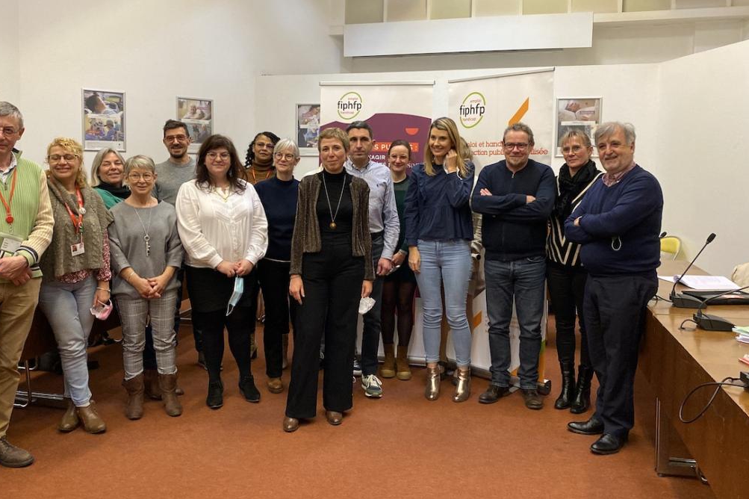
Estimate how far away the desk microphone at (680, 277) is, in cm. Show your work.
Edge pixels: (711, 232), (697, 308)
True size across the line of sight ≈ 36.6 cm
Size in pixels = √((711 − 697)² + (308 − 232)²) = 77 px
Focal length ≈ 630 px
Depth = focal length × true size ÷ size in pixels = 630 × 36.6 ÷ 77 = 299.5 cm
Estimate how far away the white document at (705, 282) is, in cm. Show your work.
Edge pixels: (679, 281), (736, 284)
True size across the line of sight ≈ 31.4 cm
Size in pixels = √((736 − 679)² + (284 − 281)²) = 57 px
Depth = focal length × true size ÷ size in pixels = 630 × 31.4 ÷ 57 = 347.1 cm
